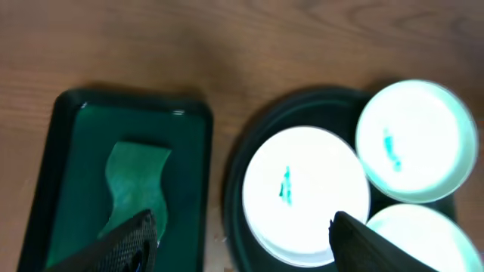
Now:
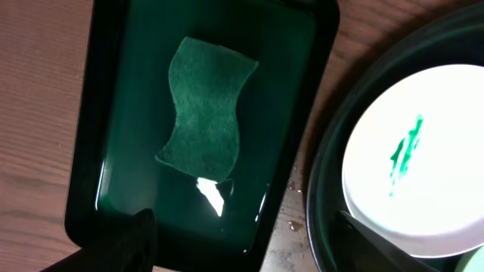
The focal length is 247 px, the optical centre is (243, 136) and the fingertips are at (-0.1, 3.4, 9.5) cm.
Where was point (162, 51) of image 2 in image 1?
[100, 155]
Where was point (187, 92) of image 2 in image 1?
[122, 179]
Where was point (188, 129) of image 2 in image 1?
[125, 206]
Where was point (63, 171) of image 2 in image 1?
out of view
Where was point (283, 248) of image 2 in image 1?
out of view
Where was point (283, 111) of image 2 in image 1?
[195, 180]
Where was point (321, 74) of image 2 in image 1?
[210, 151]
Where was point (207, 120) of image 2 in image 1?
[139, 196]
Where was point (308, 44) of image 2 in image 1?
[203, 134]
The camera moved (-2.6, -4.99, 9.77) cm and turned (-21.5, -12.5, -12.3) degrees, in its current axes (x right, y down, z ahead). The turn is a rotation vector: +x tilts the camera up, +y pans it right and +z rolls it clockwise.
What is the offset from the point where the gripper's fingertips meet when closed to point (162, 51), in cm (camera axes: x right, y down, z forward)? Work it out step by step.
In image 1: (100, 155)
Lens distortion: small, but the shift is too small to rely on once the turn is undone
Depth by eye ≈ 23.2 cm
Right of the camera = (x - centre x) * depth / focal length = (162 - 243) * 23.2 / 247 = -7.6 cm
Down from the camera = (y - centre y) * depth / focal length = (51 - 136) * 23.2 / 247 = -8.0 cm
From the fingertips = (right, down, depth) - fingertips = (-7.6, -8.0, 23.2) - (-0.1, 3.4, 9.5) = (-7.5, -11.4, 13.7) cm
Would the fingertips close on that exact spot? no
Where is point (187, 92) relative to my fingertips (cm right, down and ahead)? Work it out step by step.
In image 1: (122, 179)
Lens distortion: small
Without the rotation = (122, 179) rotated by (21.5, 12.5, 12.3) degrees = (185, 66)
Parallax in y = 66 - 92 = -26 px
Pixels from centre = 66 - 136 = -70 px
Depth = (focal length * move down - pixels from centre * move ahead) / parallax = (247 * (-4.99) - (-70) * 9.77) / (-26) = (-1232.53 - (-683.9)) / (-26) = -548.63 / (-26) = 21.1 cm
Right of the camera = (x - centre x) * depth / focal length = (187 - 243) * 21.1 / 247 = -4.8 cm
Down from the camera = (y - centre y) * depth / focal length = (92 - 136) * 21.1 / 247 = -3.8 cm
From the fingertips = (right, down, depth) - fingertips = (-4.8, -3.8, 21.1) - (-0.1, 3.4, 9.5) = (-4.7, -7.2, 11.6) cm
Would the fingertips close on that exact spot? no
